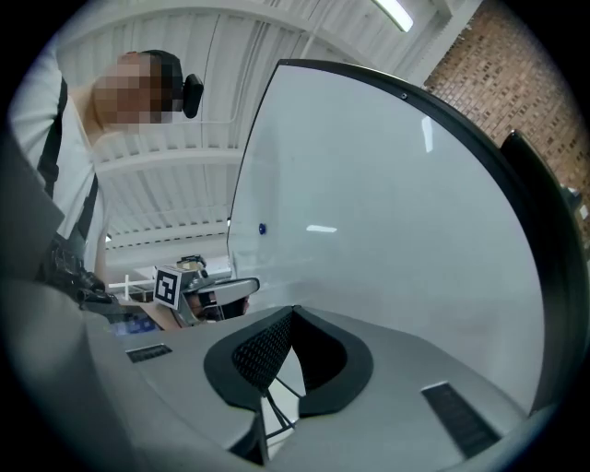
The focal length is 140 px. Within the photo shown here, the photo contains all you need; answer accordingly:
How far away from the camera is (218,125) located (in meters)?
1.326

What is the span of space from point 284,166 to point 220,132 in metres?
1.841

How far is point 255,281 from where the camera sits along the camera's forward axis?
22.1 centimetres

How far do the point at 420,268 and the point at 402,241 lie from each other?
0.030 meters

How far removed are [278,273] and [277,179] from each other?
8.69 inches

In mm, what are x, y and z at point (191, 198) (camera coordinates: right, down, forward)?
(-1815, -619, 2083)

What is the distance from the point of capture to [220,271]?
236.6cm

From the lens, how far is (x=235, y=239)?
801mm

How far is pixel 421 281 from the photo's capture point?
0.308 ft

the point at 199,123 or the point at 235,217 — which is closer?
the point at 235,217

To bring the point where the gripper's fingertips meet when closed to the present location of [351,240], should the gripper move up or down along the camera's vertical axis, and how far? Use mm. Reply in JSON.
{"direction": "up", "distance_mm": 46}

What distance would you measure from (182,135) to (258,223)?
6.196 feet

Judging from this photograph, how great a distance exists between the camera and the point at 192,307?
18.5cm

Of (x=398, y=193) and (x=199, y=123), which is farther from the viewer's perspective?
(x=199, y=123)

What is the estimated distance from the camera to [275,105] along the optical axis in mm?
311

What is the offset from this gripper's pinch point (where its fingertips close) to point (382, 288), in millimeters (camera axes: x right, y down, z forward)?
(98, 4, 20)

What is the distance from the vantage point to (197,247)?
2.982 metres

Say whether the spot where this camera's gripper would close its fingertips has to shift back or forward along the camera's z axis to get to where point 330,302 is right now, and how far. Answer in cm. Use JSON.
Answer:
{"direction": "forward", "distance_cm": 8.4}

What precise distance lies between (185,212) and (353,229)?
3.074 metres

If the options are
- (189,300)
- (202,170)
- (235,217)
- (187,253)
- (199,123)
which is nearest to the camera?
(189,300)

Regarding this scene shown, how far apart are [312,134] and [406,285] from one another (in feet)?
0.794

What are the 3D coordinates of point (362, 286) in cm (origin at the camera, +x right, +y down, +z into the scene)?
(7.9, 6.1, 14.7)

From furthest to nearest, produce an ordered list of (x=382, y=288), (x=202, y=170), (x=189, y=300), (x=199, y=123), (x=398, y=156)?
1. (x=202, y=170)
2. (x=199, y=123)
3. (x=189, y=300)
4. (x=382, y=288)
5. (x=398, y=156)

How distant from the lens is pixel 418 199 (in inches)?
3.74

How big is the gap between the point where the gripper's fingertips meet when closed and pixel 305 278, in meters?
0.137

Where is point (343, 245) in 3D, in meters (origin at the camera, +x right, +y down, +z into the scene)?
(0.061, 0.015, 0.169)

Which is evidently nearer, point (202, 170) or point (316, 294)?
point (316, 294)
